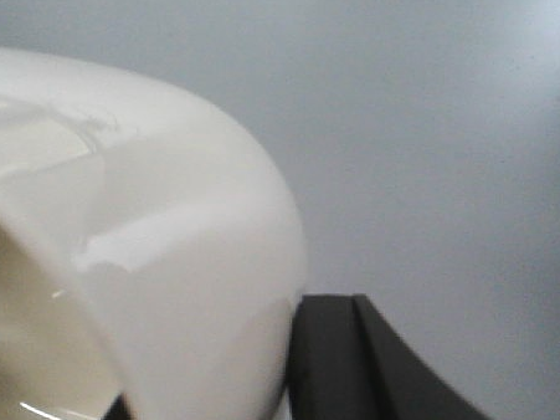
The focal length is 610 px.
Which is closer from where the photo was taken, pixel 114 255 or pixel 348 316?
pixel 114 255

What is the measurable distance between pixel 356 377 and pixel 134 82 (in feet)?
2.186

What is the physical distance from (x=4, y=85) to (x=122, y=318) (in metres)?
0.106

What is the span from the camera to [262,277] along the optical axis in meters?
0.108

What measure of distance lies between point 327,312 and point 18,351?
102 millimetres

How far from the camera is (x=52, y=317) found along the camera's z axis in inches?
6.46

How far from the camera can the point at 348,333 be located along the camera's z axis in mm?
101

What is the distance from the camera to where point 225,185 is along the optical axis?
12.0cm

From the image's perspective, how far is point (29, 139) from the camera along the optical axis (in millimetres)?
94

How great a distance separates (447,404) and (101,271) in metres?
0.050

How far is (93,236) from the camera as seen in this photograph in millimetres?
80

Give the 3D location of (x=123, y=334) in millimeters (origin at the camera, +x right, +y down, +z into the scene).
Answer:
(-18, 15, 74)

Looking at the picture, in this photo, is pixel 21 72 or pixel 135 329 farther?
pixel 21 72

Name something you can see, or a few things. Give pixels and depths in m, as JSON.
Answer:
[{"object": "white bin", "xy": [154, 231], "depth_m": 0.089}]

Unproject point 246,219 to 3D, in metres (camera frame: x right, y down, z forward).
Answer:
(-0.006, 0.002, 0.120)

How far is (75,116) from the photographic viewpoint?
114 millimetres

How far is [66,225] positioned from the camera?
0.253ft

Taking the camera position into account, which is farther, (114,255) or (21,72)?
(21,72)
